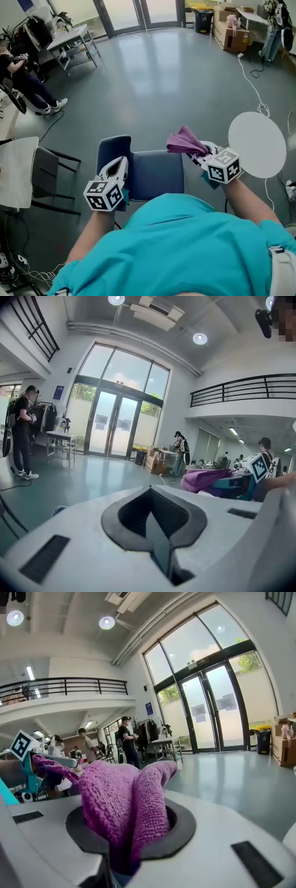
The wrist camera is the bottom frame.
Compare the depth of pixel column 69, row 710 and pixel column 181, row 688; which is closer to the camera? Pixel column 69, row 710
Estimate how far pixel column 175, row 677 lies from pixel column 69, row 710 in the physical scene. A rough figure will do. Don't use digits. Three hundred sixty-four centimetres
nearer the camera? pixel column 182, row 660 or pixel column 96, row 664 Pixel column 182, row 660
